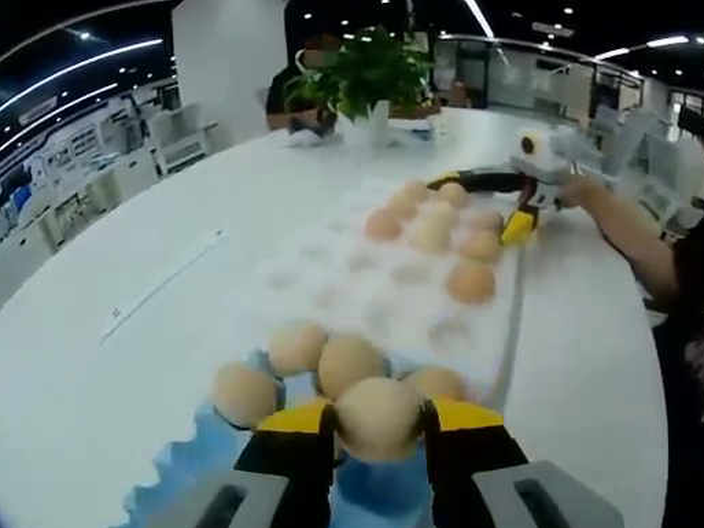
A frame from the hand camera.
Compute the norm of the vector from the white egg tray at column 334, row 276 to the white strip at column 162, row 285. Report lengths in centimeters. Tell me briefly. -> Estimated: 25.0 cm.
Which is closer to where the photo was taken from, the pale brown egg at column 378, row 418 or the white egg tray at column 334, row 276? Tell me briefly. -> The pale brown egg is closest.
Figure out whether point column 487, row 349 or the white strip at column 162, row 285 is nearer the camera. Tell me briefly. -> Point column 487, row 349 sits closer.
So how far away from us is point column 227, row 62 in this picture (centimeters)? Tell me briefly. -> The depth is 243.9 cm.
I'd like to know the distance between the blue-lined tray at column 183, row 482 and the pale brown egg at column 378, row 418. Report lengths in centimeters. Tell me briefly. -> They're about 13.9 cm apart.
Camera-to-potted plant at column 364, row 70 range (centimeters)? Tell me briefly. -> Close to 58.5 cm.
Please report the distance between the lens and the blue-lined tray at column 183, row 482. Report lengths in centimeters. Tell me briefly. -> Its depth is about 11.7 cm.
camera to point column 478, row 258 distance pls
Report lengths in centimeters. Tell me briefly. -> Roughly 25.4 cm.
